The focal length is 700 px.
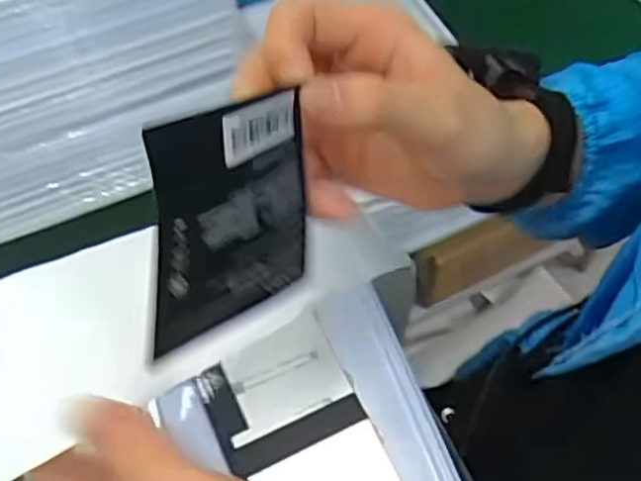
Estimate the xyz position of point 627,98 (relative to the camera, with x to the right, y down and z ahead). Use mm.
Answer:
(172, -79, 382)

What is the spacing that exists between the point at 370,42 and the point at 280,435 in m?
0.27

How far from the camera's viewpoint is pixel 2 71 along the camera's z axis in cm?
44.6

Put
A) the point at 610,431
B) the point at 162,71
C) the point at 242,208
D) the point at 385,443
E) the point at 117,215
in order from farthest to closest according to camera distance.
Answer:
the point at 117,215 → the point at 162,71 → the point at 385,443 → the point at 610,431 → the point at 242,208

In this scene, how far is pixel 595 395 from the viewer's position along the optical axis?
372mm

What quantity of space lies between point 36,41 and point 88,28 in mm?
32

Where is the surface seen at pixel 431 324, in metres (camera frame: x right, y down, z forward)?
(0.196, 0.147, 1.224)

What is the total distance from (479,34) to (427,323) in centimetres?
50.9

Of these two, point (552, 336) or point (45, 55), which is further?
point (552, 336)

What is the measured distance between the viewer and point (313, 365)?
46.7 centimetres

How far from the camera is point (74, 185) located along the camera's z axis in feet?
1.79

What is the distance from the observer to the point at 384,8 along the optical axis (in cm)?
28.7

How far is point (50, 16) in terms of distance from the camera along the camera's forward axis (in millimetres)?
425

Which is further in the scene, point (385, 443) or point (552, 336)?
point (552, 336)

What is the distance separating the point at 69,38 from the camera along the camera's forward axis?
1.455 ft

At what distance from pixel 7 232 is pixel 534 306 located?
2.902 ft

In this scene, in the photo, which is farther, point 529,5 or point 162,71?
point 529,5

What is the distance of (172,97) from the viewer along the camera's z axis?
51.5 cm

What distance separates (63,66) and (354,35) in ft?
0.85

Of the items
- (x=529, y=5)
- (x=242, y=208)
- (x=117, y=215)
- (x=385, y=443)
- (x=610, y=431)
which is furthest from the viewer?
(x=529, y=5)

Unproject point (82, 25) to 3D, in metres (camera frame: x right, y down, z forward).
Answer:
(-0.146, -0.132, 0.438)

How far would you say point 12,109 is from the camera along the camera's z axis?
1.551 ft

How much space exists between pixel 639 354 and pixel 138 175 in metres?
0.39
